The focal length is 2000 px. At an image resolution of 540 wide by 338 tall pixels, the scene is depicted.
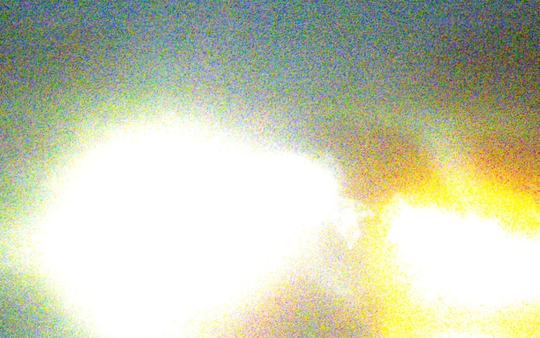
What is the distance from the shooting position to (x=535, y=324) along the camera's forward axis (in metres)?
24.8

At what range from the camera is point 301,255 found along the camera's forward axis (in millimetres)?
48487

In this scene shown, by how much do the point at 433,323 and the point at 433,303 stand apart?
36 centimetres

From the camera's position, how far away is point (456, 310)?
2485 centimetres

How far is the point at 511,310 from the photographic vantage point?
24732 mm

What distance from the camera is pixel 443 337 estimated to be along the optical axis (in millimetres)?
24713

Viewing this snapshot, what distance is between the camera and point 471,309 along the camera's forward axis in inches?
977

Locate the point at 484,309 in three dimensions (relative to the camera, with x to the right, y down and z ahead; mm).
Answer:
(2662, 1730, 24770)

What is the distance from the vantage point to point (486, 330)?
81.4ft

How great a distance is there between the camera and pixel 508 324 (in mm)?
24784

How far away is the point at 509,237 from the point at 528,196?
21.8 inches

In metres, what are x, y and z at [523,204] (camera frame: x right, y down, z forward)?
(3.15, 0.44, 24.89)

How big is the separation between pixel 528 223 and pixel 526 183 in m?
0.51

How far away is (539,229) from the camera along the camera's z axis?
81.6 feet

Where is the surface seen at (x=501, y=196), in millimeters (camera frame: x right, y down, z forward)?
(2879, 337, 24882)
